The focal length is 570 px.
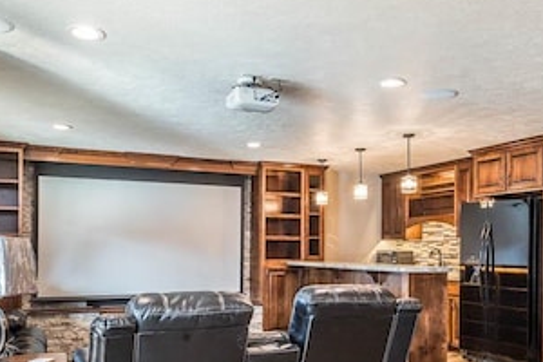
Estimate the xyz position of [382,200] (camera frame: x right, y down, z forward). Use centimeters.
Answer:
(164, 30, 843)

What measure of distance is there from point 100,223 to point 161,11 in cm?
452

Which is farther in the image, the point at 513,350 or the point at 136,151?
the point at 136,151

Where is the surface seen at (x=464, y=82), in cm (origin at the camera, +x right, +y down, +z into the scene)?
(125, -63, 380)

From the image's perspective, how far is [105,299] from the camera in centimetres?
677

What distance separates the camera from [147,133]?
5631 millimetres

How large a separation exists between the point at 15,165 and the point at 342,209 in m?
4.33

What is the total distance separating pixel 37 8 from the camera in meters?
2.73

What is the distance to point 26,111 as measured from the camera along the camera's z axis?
4799mm

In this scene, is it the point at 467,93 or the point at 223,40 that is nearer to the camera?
the point at 223,40

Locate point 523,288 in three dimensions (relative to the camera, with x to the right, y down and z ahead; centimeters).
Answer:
(249, 107, 554)

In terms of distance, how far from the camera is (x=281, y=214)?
25.1ft

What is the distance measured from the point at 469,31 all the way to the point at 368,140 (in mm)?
2926

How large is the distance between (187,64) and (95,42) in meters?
0.56

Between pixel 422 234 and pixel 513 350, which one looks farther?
pixel 422 234

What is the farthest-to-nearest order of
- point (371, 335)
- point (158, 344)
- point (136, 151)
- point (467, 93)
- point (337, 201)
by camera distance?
point (337, 201), point (136, 151), point (467, 93), point (371, 335), point (158, 344)

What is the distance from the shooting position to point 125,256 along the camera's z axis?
6.91 meters

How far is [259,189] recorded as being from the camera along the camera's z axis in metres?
7.50

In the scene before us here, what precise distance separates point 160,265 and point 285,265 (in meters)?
1.61

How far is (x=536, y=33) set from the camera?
2.96 meters

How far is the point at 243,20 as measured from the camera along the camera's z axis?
285cm

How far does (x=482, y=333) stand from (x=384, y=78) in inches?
140

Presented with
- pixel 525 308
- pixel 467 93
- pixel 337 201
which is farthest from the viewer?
pixel 337 201
